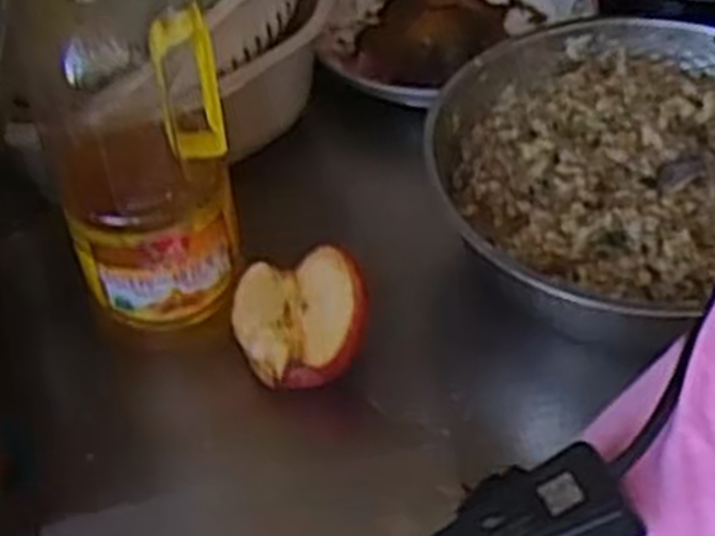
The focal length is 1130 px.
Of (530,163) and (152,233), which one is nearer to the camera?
(152,233)

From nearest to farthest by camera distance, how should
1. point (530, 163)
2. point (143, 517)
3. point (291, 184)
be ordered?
point (143, 517) → point (530, 163) → point (291, 184)

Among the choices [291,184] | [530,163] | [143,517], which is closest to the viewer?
[143,517]

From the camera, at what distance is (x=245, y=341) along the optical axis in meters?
0.602

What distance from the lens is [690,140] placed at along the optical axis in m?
0.632

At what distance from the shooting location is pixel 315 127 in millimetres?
775

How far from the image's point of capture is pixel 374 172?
0.765m

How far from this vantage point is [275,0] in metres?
0.657

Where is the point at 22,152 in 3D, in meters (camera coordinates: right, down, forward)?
(-0.185, -0.064, 0.625)

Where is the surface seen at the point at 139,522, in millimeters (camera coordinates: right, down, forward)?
(-102, 119, 527)

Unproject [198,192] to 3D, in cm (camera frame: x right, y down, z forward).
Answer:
(-8.4, -4.0, 60.3)

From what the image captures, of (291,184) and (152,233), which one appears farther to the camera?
(291,184)

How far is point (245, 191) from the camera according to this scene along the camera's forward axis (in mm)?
766

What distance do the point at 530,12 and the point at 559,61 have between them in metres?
0.132

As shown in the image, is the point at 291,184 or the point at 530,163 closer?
the point at 530,163

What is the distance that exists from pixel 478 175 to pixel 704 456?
317 mm

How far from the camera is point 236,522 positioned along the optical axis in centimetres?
52.6

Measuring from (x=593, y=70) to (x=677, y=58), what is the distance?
0.177ft

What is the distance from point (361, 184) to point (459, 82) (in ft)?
0.430

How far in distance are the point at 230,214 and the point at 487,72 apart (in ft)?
0.595

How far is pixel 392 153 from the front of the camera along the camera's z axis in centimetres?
76.6

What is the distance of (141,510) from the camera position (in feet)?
1.740

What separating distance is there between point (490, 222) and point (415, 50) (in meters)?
0.193
